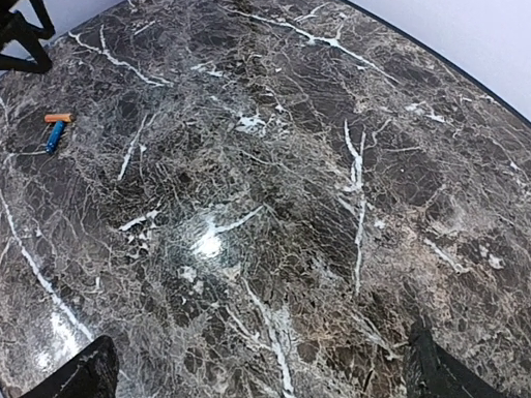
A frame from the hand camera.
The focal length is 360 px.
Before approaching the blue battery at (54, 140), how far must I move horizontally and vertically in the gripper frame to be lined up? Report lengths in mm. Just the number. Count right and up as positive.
[-239, -27]

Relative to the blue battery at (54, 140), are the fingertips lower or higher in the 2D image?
lower

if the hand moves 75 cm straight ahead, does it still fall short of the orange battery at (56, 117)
no

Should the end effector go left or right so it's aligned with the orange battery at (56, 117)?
left

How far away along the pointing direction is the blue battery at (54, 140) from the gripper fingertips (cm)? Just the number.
28

